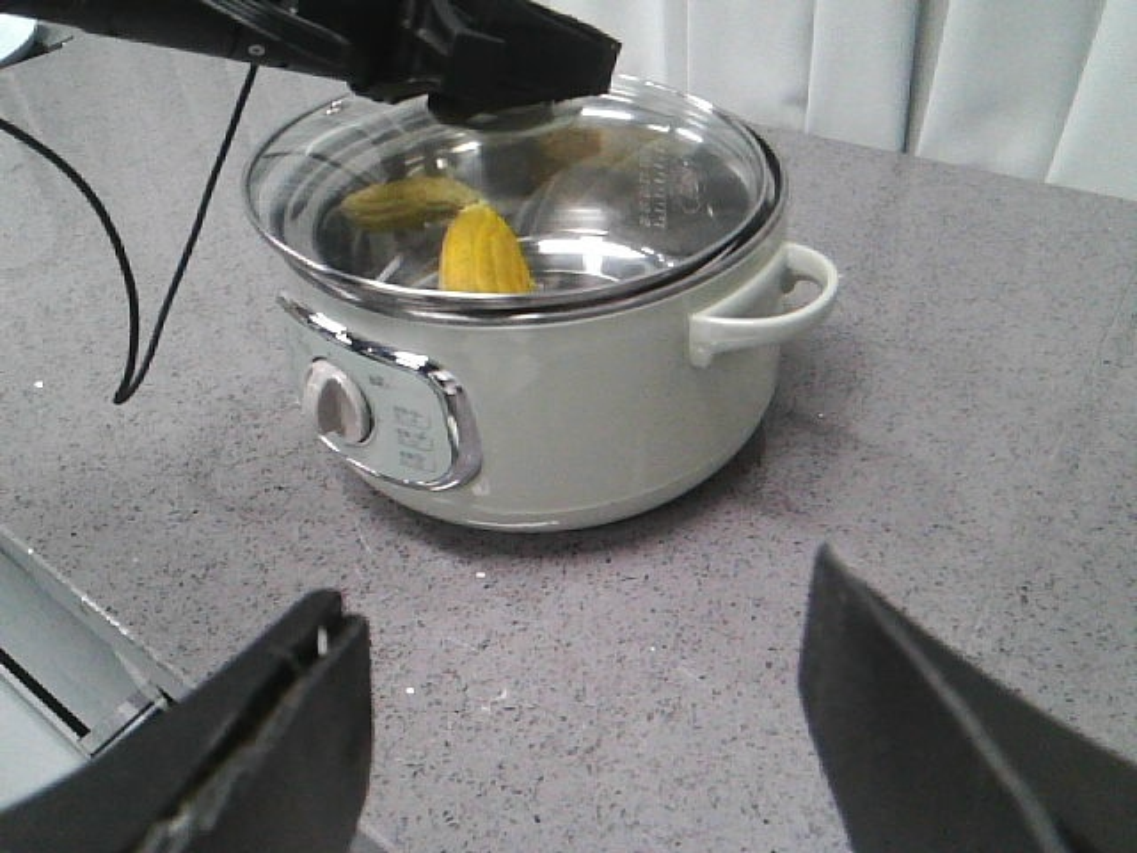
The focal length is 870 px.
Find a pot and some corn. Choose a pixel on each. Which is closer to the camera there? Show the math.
Pot: at (549, 418), depth ≈ 35.0 cm
Corn: at (484, 255), depth ≈ 44.7 cm
Compare the depths: 35.0 < 44.7
Closer to the camera: pot
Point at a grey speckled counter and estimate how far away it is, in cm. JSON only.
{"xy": [622, 624], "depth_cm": 37.9}
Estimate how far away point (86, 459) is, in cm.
48.7
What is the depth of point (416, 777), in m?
0.333
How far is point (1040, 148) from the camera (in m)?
0.658
